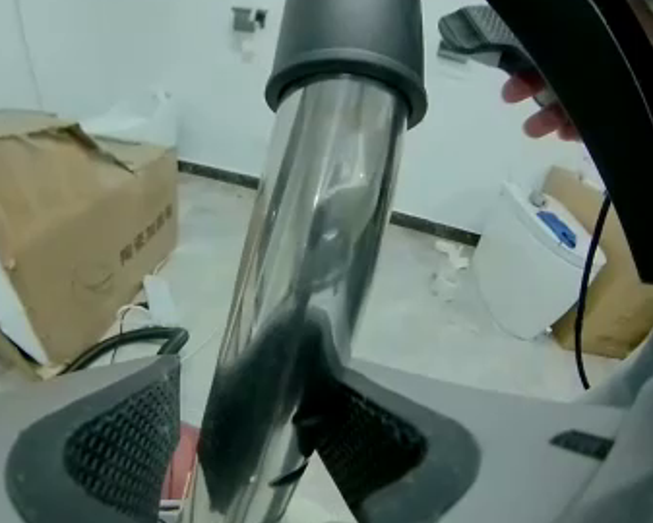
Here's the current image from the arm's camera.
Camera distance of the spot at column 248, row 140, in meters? roughly 1.67 m
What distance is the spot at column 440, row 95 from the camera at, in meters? roughly 1.47 m
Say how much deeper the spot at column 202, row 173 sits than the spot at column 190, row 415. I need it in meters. roughly 1.11 m
